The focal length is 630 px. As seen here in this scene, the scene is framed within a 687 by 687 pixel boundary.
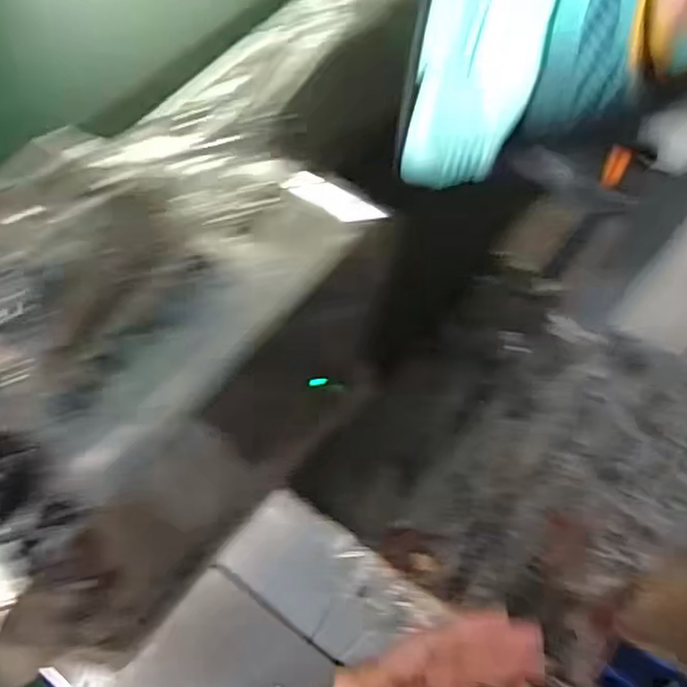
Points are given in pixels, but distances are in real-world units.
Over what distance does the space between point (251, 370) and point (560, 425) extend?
26.1 centimetres

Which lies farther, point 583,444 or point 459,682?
point 583,444

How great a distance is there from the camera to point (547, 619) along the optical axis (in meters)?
0.423

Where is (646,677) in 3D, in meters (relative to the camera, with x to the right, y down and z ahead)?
(0.631, 0.703, 1.317)

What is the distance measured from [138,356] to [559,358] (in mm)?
401

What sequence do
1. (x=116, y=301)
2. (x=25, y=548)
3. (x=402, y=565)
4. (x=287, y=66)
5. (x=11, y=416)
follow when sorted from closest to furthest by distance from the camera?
1. (x=25, y=548)
2. (x=11, y=416)
3. (x=116, y=301)
4. (x=287, y=66)
5. (x=402, y=565)

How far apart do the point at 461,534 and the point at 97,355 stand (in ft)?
1.011

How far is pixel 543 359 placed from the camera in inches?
21.61

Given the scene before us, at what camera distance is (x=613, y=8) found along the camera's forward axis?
0.602ft

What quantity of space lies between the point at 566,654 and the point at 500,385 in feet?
0.674

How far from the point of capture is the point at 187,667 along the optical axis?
2.373ft

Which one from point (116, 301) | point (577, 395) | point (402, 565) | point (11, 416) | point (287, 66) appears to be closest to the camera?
point (11, 416)

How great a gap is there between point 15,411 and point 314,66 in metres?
0.221

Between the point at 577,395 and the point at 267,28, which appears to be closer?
the point at 267,28

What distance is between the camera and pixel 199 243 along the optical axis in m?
0.268

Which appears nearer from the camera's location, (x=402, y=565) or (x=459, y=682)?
(x=459, y=682)

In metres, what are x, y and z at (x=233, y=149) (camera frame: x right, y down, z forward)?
(-0.052, -0.087, 0.303)

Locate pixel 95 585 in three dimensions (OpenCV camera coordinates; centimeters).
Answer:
(-10.3, 10.0, 23.8)

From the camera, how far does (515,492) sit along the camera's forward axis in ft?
1.549

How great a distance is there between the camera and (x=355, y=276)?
43.1 centimetres

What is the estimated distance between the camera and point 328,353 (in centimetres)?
42.6

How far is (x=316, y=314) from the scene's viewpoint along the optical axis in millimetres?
418

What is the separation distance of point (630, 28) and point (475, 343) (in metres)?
0.363
